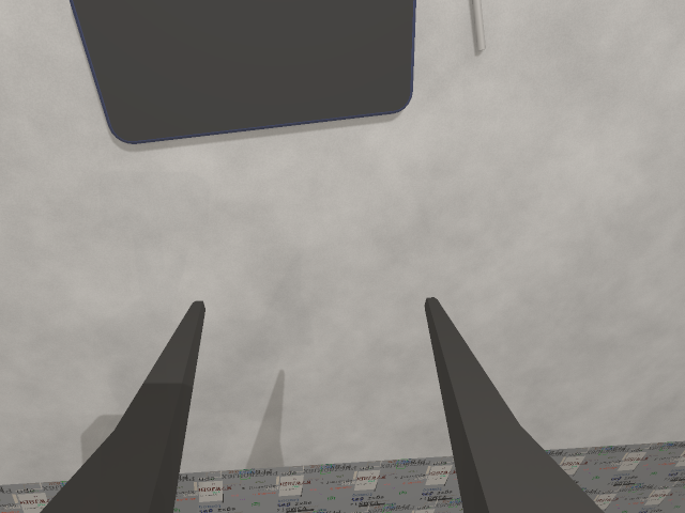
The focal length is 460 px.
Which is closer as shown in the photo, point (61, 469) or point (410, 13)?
point (410, 13)

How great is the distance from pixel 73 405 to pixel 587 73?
386mm

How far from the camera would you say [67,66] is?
207 mm

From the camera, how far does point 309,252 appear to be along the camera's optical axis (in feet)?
0.939

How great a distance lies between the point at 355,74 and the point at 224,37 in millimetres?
65

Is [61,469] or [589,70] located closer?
[589,70]

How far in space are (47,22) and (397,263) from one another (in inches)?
8.90

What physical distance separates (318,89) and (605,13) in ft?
0.506

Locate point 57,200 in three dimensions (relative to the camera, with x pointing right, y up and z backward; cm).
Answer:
(-15.4, 3.0, -23.8)

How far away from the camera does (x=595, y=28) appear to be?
0.822 ft

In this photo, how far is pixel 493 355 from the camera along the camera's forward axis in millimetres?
367

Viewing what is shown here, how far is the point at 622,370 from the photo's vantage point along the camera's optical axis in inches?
16.04

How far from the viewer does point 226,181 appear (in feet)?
0.825

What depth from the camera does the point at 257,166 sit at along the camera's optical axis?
0.251 m

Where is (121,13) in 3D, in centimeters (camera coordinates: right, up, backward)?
(-9.7, 10.6, -19.5)

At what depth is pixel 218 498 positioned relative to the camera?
162.3 centimetres

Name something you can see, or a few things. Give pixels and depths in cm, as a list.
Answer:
- phone (244, 63): 21.6 cm
